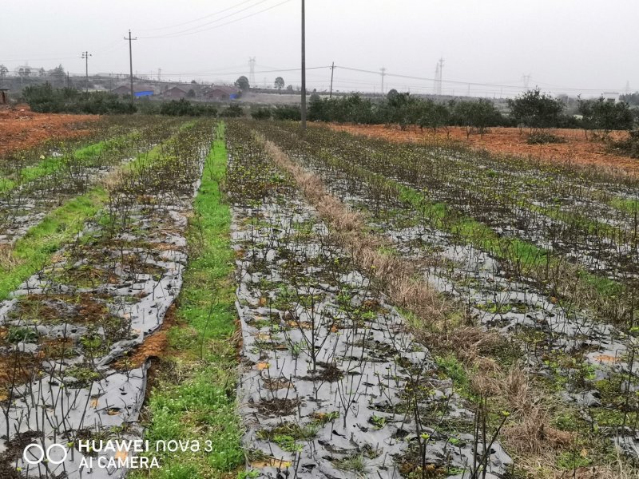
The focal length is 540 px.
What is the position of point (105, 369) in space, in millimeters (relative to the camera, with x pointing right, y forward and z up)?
(-1628, 4117, -989)

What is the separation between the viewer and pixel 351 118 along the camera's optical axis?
3903 cm

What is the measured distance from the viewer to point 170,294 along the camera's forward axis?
18.4ft

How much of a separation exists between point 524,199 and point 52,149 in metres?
13.6

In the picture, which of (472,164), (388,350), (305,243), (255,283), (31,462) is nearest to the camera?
(31,462)

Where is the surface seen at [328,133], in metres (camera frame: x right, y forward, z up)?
(0.46, 27.14, 5.32)

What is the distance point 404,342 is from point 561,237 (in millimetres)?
4688

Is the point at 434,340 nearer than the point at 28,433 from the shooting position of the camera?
No

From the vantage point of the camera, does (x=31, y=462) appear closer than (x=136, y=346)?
Yes

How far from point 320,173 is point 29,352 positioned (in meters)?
10.1

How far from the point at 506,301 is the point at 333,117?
118 feet

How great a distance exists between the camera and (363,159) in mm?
16578

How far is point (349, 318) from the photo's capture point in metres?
5.10

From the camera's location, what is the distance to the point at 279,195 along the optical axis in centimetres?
1070

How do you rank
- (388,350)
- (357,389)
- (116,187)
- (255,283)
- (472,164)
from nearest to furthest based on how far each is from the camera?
(357,389), (388,350), (255,283), (116,187), (472,164)

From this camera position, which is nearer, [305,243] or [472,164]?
[305,243]

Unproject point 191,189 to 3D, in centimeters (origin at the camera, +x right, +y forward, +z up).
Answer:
(-260, 1097, 101)

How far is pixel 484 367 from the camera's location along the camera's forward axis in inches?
176

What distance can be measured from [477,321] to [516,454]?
6.69 ft

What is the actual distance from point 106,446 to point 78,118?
35649 millimetres

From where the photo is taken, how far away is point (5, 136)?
1981 centimetres

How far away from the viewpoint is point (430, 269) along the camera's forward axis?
688cm

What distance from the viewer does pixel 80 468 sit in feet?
9.84
